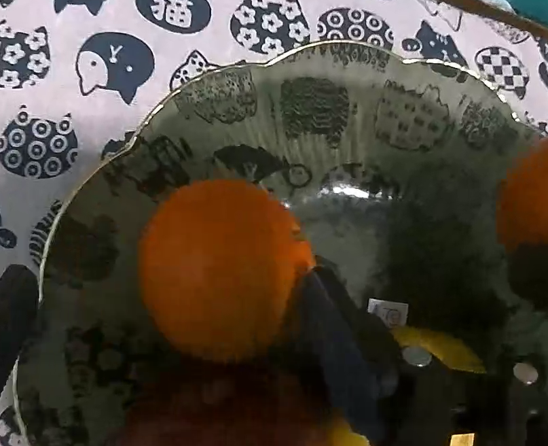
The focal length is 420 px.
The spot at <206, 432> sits 4.3 in from the camera.
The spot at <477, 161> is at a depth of 7.8 in.
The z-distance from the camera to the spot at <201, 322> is 4.7 in.
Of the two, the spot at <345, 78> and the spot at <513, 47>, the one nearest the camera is the spot at <345, 78>.
